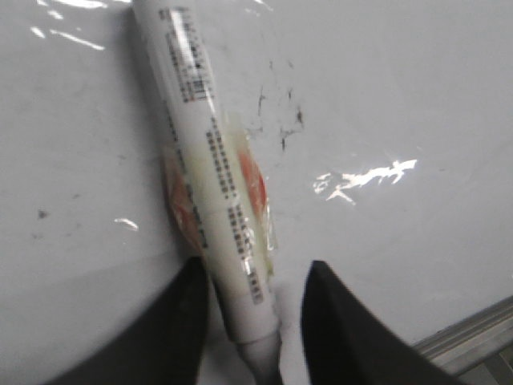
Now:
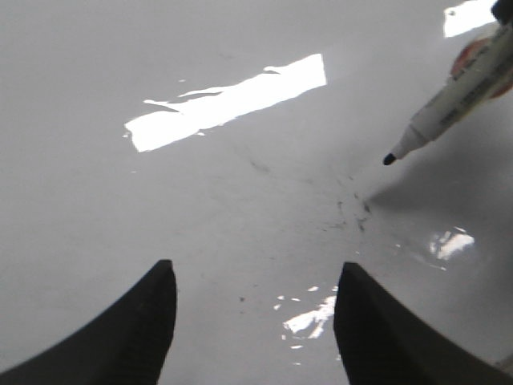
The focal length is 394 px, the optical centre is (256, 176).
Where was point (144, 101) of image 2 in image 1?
out of view
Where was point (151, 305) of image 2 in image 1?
on the gripper
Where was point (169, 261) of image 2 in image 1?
on the gripper
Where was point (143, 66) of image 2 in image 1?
out of view
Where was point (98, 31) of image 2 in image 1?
out of view
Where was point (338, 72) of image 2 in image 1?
out of view
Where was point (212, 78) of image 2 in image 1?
out of view
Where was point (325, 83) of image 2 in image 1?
out of view
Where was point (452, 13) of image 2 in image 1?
out of view
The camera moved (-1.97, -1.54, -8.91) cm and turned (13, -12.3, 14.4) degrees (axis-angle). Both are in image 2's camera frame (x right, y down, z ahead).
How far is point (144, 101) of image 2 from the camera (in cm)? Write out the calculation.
Same point in image 1: out of view, so can't triangulate
Estimated depth ≈ 22.3 cm
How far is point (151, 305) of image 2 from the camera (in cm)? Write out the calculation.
Same point in image 1: it moves with the camera, so can't triangulate
Estimated depth ≈ 8.9 cm
